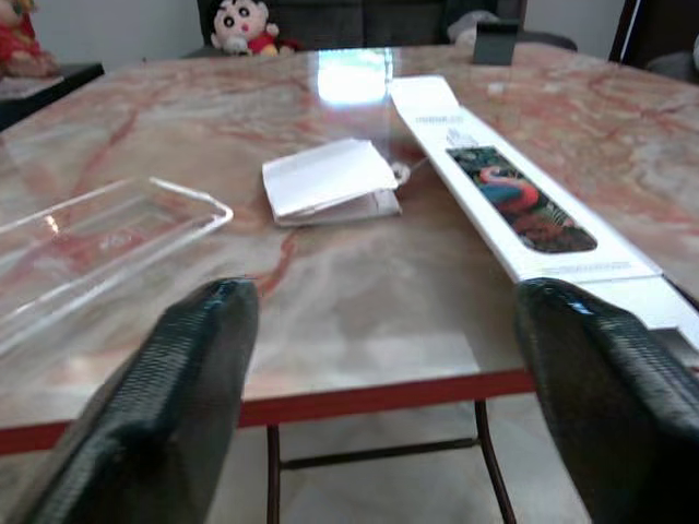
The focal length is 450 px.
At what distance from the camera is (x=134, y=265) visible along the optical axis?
0.263m

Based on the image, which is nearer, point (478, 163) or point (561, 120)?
point (478, 163)

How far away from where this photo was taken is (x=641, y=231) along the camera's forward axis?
283 mm

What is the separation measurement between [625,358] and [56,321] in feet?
0.825

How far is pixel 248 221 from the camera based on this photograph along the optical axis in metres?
0.306

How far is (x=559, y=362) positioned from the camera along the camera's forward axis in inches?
3.19

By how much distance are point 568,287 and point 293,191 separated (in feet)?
0.791

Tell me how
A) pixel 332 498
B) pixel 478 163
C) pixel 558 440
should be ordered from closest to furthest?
pixel 558 440, pixel 478 163, pixel 332 498

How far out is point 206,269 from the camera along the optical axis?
0.260m

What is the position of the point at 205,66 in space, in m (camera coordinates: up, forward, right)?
(0.359, 0.801, -0.268)

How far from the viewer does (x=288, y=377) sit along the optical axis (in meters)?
0.191

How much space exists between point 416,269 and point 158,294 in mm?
145

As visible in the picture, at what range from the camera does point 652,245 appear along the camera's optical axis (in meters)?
0.270

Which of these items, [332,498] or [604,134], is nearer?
[604,134]

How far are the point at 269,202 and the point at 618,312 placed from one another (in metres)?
0.282

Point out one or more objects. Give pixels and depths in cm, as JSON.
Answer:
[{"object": "tray", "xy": [98, 240], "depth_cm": 28.9}, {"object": "carton", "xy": [514, 202], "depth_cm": 24.2}]

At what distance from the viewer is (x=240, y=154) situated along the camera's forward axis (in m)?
0.413

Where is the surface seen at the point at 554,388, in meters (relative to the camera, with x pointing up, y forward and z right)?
(-0.024, 0.084, 0.039)
